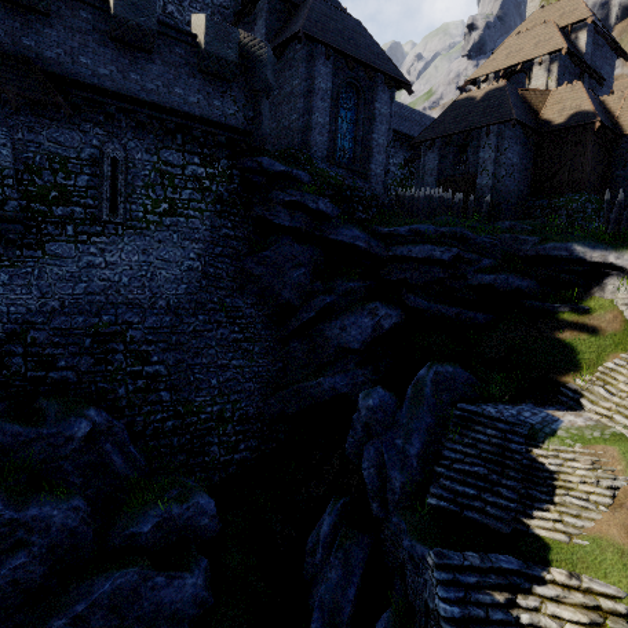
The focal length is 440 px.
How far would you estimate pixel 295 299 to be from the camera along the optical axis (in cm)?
1877

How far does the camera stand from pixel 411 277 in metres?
19.1

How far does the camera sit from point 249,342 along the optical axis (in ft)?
60.7

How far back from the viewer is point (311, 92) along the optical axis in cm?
1951

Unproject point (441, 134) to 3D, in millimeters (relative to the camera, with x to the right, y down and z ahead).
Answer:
(7890, -11137, 27227)

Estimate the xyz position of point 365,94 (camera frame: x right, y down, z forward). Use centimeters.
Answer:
(251, -1068, 2139)

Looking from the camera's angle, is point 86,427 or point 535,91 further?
point 535,91

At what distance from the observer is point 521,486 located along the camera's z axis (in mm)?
12356

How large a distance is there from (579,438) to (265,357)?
1166 centimetres

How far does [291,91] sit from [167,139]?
6.77 meters

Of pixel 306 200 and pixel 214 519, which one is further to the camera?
pixel 306 200

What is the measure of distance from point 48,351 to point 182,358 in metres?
4.41

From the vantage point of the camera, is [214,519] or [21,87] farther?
[214,519]

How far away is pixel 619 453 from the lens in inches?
467

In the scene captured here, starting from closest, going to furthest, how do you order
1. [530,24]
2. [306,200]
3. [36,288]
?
[36,288]
[306,200]
[530,24]

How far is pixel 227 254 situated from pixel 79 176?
5787 mm

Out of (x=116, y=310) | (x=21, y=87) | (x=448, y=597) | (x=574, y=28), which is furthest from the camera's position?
(x=574, y=28)

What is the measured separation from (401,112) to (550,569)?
38.6 m

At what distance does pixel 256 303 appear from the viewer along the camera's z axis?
18547 mm

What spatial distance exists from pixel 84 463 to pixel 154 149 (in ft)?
35.4

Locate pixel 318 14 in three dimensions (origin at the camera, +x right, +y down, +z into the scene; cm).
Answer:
(22, -1372, 2017)

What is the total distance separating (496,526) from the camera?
37.6ft

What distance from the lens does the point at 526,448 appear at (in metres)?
13.3
